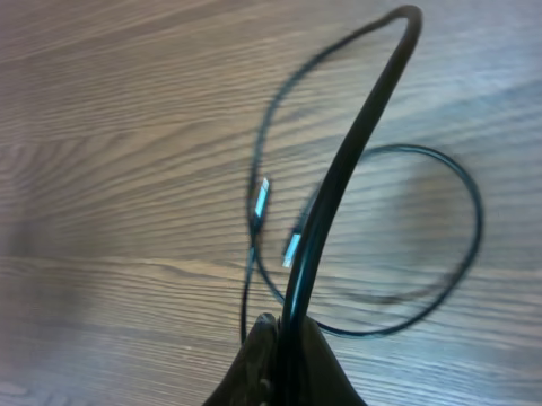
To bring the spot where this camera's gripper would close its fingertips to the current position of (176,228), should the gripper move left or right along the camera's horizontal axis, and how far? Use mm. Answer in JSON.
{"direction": "left", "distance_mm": 90}

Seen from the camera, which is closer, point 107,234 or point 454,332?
point 454,332

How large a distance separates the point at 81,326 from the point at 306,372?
0.41 meters

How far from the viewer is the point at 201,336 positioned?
33.9cm

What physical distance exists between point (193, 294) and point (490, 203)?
0.827 feet

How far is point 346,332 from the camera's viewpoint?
27.8 centimetres

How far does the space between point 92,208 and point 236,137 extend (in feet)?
0.59

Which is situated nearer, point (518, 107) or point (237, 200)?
point (518, 107)

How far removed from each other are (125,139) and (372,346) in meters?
0.28

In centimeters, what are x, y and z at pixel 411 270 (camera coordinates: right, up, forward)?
(10.0, -4.7, 25.2)

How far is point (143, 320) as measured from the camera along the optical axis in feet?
1.20

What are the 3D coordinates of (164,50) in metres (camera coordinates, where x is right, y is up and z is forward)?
(-0.091, 0.132, 0.320)

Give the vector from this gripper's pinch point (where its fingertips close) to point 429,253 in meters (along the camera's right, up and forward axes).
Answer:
(0.103, 0.000, 0.151)

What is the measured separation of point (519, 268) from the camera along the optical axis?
0.22m

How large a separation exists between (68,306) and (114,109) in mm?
221

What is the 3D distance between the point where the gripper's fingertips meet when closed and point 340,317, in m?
0.20

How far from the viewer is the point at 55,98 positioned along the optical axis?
1.253ft

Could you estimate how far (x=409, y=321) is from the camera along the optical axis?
257 mm

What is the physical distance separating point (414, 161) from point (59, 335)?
1.372 ft

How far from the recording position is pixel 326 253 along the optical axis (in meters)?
0.28

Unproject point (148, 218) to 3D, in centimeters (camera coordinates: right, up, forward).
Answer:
(-11.3, -1.4, 34.8)

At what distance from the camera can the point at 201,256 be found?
32.8cm

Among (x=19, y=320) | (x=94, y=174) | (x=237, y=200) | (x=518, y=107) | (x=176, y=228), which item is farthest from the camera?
(x=19, y=320)

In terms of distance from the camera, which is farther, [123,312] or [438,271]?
[123,312]

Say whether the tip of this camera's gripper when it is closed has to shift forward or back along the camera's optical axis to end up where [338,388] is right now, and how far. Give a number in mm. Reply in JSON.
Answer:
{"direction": "back", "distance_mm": 36}

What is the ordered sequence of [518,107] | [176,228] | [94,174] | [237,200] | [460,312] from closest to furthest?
[518,107]
[460,312]
[237,200]
[176,228]
[94,174]

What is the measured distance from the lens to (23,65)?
397 millimetres
